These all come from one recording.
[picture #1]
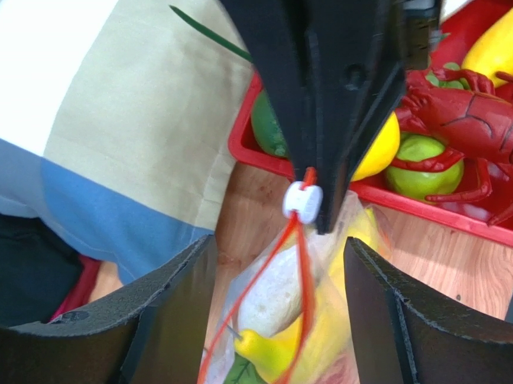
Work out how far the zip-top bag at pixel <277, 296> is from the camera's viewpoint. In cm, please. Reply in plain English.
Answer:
Somewhere near 16.3 cm.
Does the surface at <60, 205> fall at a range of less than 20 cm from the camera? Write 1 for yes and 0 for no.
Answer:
0
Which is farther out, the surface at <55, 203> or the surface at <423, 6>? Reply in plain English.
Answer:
That's the surface at <55, 203>.
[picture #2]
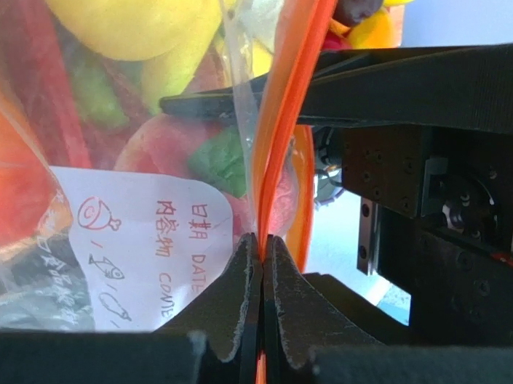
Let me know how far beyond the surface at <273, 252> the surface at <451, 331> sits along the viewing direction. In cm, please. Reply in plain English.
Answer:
By about 4.0 cm.
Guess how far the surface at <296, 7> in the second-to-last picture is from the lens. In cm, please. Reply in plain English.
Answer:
About 11.3 cm from the camera.
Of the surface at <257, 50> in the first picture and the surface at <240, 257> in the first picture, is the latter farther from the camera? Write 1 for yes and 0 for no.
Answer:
1
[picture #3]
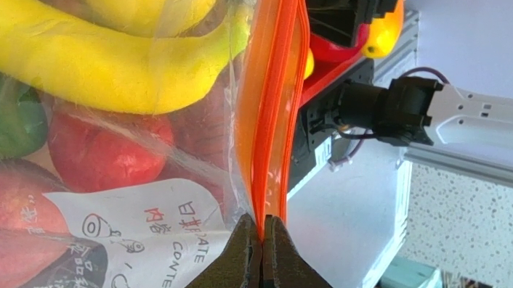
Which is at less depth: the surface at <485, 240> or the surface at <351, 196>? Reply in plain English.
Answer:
The surface at <351, 196>, it seems.
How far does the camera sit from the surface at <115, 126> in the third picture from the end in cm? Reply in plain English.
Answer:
About 34.4 cm.
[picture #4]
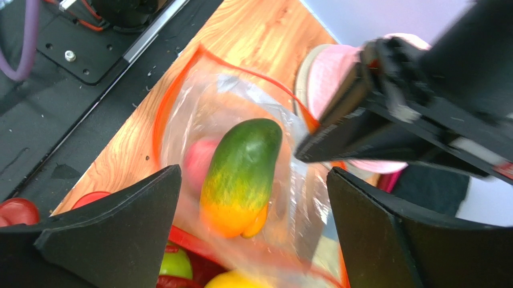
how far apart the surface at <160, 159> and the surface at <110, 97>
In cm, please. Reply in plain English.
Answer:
Roughly 9.5 cm.
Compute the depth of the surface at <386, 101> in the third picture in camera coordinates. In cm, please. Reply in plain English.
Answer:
Looks like 62.8 cm.
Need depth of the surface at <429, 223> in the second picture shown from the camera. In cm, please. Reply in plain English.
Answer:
Depth: 17.1 cm.
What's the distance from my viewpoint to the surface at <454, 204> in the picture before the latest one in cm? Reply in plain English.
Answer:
Its depth is about 255.0 cm.
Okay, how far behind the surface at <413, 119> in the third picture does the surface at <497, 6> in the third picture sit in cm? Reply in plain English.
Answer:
18.0 cm.
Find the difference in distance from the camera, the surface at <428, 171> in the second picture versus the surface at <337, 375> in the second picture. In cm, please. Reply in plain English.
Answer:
13.4 cm behind.
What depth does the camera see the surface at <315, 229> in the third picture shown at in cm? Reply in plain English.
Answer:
The depth is 74.1 cm.
